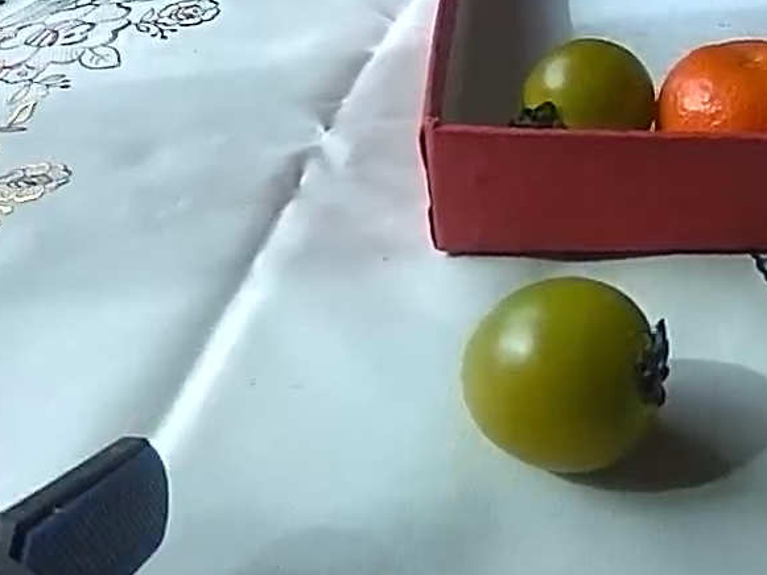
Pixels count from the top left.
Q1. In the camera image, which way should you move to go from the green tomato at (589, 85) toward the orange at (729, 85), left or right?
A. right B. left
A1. A

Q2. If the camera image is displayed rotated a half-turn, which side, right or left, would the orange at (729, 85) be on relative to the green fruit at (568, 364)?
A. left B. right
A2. A

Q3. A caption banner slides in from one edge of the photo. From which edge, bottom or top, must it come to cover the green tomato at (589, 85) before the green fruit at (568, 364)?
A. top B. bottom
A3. A

